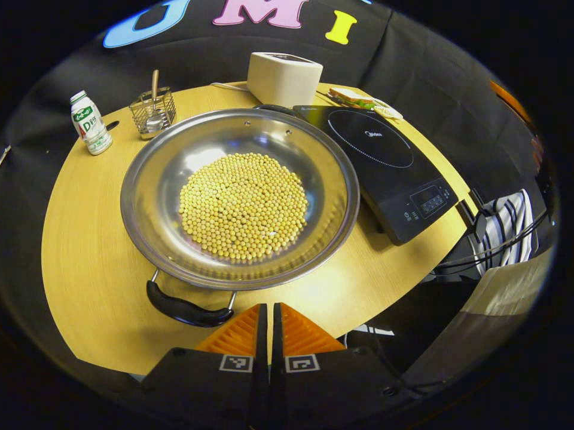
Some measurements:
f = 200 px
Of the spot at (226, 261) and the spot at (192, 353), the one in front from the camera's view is the spot at (192, 353).
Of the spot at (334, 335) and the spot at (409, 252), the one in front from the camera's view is the spot at (334, 335).
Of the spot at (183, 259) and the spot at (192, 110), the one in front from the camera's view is the spot at (183, 259).
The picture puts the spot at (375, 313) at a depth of 20.2 cm.
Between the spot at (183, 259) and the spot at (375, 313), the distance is 24.7 cm.
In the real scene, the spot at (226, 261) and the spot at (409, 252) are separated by 27.3 cm, point to point.
